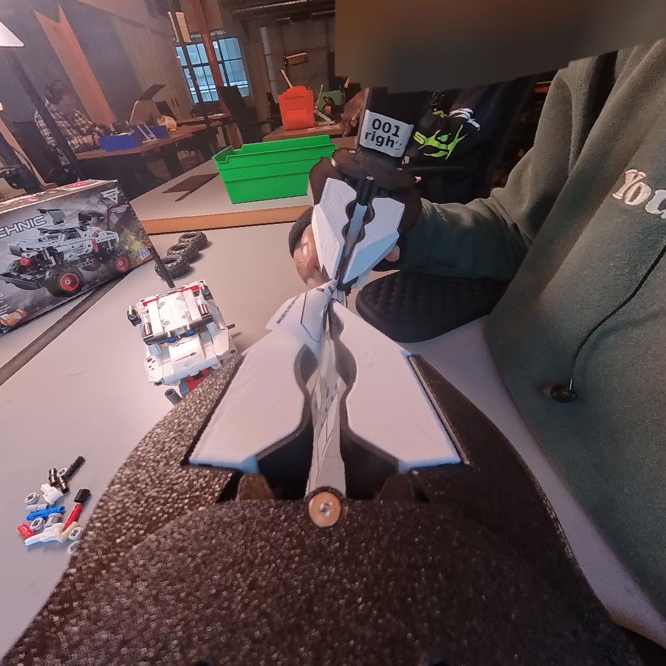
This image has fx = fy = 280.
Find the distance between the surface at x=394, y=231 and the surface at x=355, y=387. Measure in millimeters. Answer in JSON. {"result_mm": 142}
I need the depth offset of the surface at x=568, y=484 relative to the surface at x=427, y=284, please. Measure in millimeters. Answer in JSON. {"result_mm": -173}
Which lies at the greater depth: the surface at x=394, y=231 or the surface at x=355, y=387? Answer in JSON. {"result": "surface at x=394, y=231"}
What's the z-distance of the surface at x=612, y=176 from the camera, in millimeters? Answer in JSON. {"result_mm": 205}
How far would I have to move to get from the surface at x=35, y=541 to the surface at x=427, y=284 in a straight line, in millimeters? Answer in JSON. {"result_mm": 433}
